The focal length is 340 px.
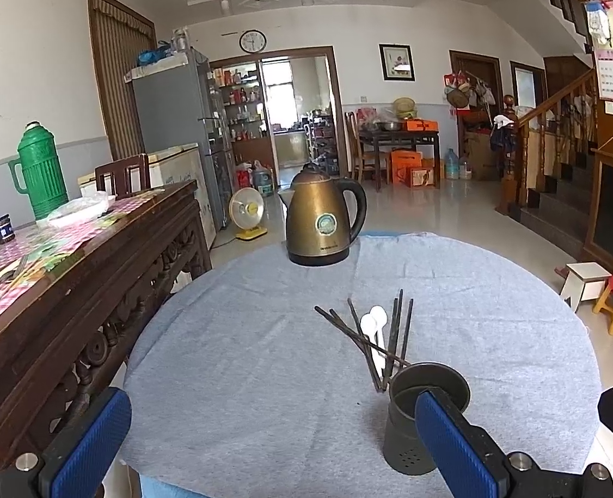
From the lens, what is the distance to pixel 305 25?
3930 mm

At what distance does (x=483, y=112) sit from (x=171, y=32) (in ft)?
14.929

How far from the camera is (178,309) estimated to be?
64.5 cm

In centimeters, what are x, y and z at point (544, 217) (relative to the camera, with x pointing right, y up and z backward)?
(211.6, 35.6, -240.5)

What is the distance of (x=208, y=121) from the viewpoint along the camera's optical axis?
2.963 meters

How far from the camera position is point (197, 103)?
270.2 centimetres

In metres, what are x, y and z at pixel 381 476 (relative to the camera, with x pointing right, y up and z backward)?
(0.085, -0.231, -0.282)

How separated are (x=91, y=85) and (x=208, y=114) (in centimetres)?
123.3

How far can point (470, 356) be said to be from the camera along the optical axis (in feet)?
1.442

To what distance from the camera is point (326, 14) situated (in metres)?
3.867

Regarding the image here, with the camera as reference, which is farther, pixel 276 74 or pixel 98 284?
pixel 276 74

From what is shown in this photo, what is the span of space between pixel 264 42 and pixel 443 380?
4839 millimetres

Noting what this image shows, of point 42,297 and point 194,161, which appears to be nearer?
point 42,297

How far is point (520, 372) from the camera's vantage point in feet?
1.280

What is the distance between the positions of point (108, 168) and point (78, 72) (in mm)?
1142

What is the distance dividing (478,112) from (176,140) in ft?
14.134

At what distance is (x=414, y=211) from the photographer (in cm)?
313.5

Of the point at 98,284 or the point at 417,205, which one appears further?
the point at 417,205

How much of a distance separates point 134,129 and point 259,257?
8.378 feet

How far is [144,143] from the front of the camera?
278.8cm

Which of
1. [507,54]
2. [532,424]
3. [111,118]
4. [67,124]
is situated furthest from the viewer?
[507,54]

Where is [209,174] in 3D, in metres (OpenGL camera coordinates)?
(-0.850, 0.687, -2.867)

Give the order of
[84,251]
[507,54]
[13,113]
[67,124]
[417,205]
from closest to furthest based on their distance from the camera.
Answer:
[84,251], [13,113], [67,124], [417,205], [507,54]
